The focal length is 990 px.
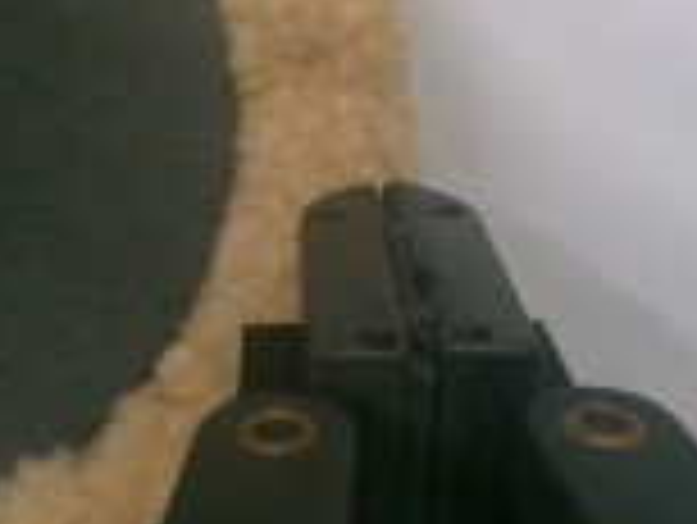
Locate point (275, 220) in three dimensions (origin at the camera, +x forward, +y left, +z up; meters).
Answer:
(0.126, 0.009, 0.005)

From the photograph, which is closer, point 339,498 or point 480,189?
point 339,498

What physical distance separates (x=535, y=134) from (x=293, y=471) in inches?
3.77

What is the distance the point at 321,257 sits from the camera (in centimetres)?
9.3

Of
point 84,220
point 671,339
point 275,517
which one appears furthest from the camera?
point 671,339

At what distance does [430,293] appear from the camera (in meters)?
0.088

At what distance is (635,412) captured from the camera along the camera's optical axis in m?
0.075

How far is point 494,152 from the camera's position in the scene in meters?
0.151

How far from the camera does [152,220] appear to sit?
0.123 meters

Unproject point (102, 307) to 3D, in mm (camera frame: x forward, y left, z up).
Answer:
(120, 30, -5)

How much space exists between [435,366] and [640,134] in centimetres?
8.7

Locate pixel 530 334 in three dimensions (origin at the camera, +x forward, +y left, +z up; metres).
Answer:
(0.082, -0.015, -0.006)

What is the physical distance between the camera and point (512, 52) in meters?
0.154

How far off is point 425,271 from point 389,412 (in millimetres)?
16

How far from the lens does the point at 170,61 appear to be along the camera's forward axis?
5.01 inches

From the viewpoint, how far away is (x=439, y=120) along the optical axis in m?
0.151

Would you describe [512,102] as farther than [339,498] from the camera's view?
Yes

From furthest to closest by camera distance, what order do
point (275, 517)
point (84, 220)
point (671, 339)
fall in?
point (671, 339) > point (84, 220) > point (275, 517)

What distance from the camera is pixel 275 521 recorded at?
0.064 meters

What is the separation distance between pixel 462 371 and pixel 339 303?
12mm

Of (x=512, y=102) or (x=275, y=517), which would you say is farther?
(x=512, y=102)

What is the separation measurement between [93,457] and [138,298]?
20 mm
